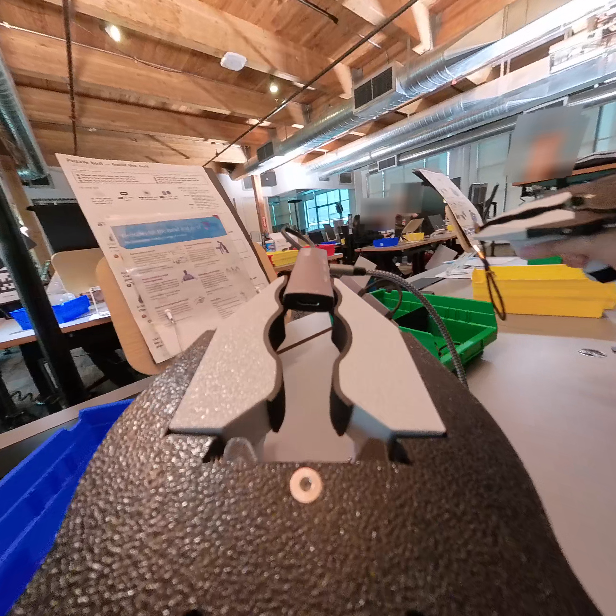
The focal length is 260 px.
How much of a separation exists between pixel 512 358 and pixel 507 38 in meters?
3.772

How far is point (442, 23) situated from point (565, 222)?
480.2 cm

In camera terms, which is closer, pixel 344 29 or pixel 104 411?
pixel 104 411

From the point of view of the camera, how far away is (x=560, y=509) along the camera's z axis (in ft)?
0.808

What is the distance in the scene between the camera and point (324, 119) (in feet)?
13.885

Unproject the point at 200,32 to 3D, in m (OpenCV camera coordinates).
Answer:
(-1.137, -2.905, 2.729)

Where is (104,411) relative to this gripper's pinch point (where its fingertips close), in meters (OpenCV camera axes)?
(-0.263, 0.149, 0.181)

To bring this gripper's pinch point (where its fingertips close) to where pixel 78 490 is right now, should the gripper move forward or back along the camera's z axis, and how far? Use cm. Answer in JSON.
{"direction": "back", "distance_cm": 9.9}

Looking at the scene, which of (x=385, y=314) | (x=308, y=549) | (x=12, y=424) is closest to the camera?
(x=308, y=549)

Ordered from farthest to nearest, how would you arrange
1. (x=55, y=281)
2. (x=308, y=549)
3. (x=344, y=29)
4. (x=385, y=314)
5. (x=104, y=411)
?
(x=344, y=29), (x=55, y=281), (x=385, y=314), (x=104, y=411), (x=308, y=549)

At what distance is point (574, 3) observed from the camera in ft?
7.241

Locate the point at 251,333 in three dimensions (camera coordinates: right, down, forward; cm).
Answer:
(-2.1, 0.9, 9.4)

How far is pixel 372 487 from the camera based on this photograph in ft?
0.163

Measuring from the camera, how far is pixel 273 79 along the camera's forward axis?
409.2 cm

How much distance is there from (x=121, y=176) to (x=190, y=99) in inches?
178.86

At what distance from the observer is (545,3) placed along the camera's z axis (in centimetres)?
230.6

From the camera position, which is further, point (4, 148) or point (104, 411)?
point (4, 148)

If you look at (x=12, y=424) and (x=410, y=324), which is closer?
(x=410, y=324)

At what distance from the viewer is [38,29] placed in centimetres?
275.2

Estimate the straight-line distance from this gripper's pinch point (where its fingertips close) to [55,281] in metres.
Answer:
2.280

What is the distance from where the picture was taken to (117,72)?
3271 millimetres

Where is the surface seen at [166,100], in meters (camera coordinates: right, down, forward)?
(-2.006, -2.948, 3.668)

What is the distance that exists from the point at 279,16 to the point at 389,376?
4524 mm

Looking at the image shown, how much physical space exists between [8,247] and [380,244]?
11.907 feet

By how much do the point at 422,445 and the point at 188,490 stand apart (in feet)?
0.168

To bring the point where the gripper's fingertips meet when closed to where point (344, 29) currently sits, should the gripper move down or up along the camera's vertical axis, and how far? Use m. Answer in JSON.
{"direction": "up", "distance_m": 3.541}

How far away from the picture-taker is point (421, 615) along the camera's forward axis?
3.7 centimetres
